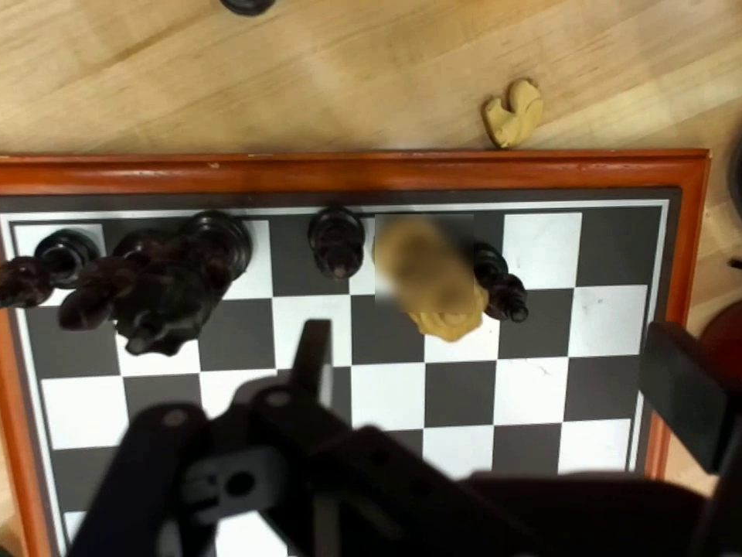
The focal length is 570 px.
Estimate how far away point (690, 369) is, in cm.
13.5
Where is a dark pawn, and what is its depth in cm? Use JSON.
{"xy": [338, 234], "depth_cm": 24.3}
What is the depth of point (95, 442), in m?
0.298
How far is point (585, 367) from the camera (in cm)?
31.2
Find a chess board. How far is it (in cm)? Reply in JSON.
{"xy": [512, 401], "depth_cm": 31.2}
